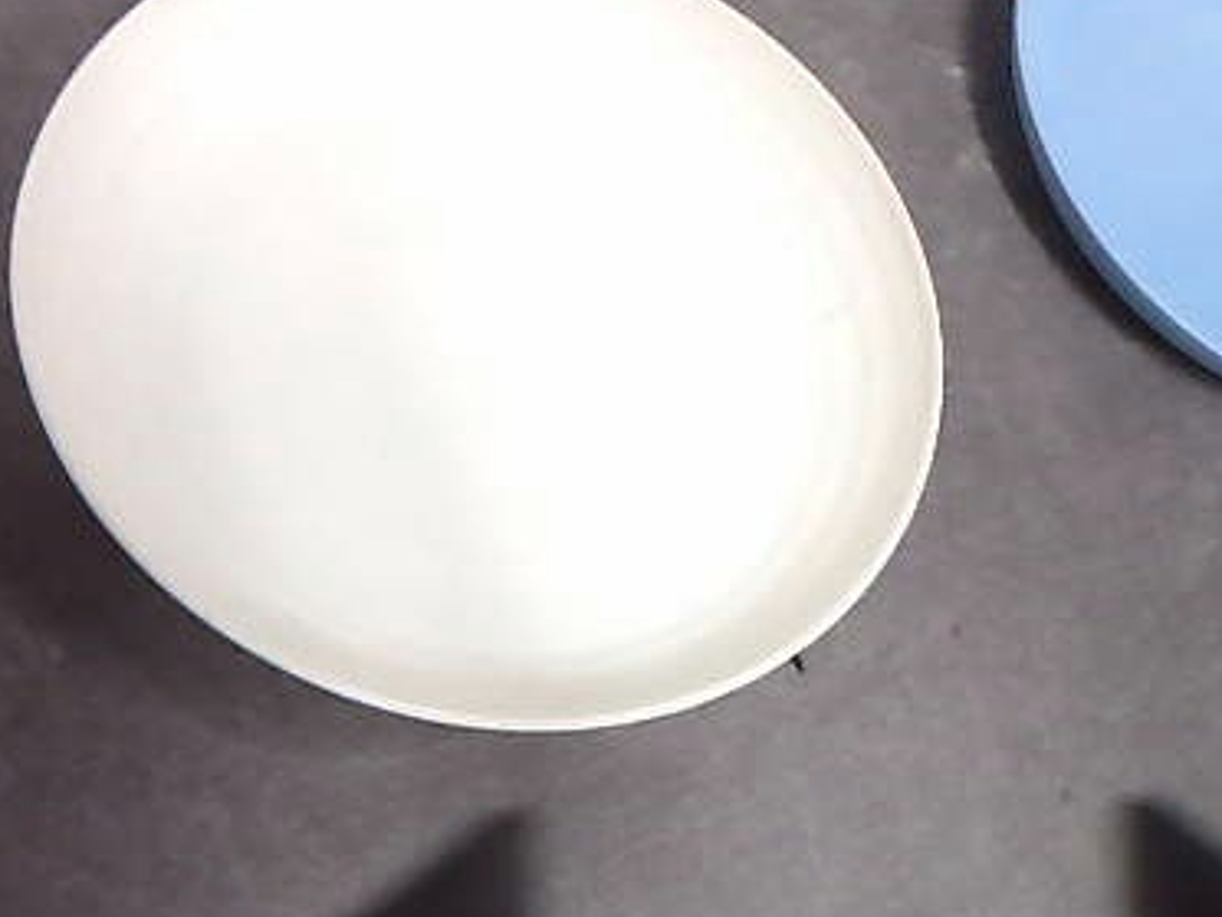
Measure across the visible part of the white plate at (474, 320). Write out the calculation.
Physical span: about 19.8 cm
Edges: (56, 109), (899, 531)
Span in the image = sqrt((899 - 56)^2 + (531 - 109)^2) = 943 px
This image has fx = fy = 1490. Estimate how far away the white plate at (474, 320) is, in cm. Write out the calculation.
Depth = focal length * physical span / span in the image = 1490 * 19.8 / 943 = 31.3 cm
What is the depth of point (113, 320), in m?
0.306
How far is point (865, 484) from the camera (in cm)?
35.1
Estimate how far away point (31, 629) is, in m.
0.292
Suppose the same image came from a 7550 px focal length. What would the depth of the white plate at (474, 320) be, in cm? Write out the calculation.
Depth = focal length * physical span / span in the image = 7550 * 19.8 / 943 = 158.5 cm
